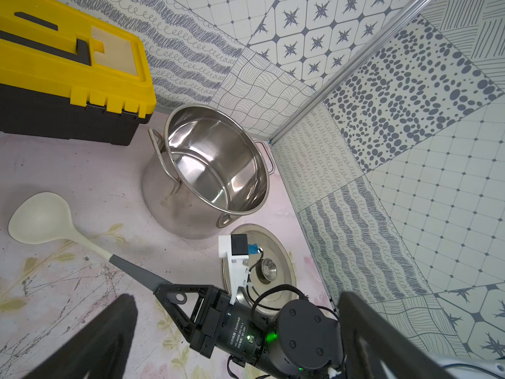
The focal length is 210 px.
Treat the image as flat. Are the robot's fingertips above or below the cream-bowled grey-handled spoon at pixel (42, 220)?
below
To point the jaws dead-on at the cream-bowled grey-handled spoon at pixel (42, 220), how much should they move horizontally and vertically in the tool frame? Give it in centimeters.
left by 32.1 cm, down by 12.0 cm
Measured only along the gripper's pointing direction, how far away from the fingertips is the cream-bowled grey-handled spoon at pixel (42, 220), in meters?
about 0.226 m
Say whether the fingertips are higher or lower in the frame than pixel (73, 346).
higher
